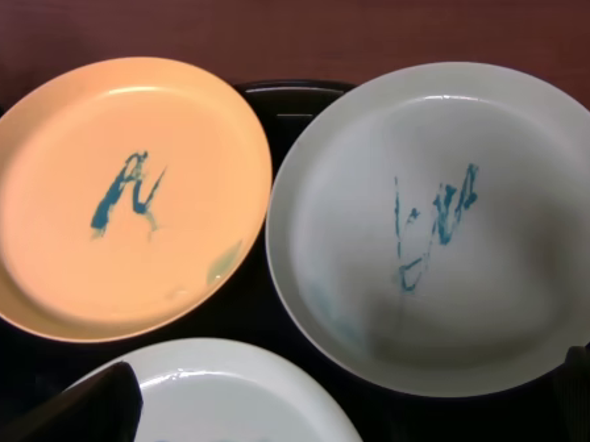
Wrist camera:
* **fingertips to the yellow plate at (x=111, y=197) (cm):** 22.3
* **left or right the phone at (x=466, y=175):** not in the image
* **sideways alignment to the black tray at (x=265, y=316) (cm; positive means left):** +3.9
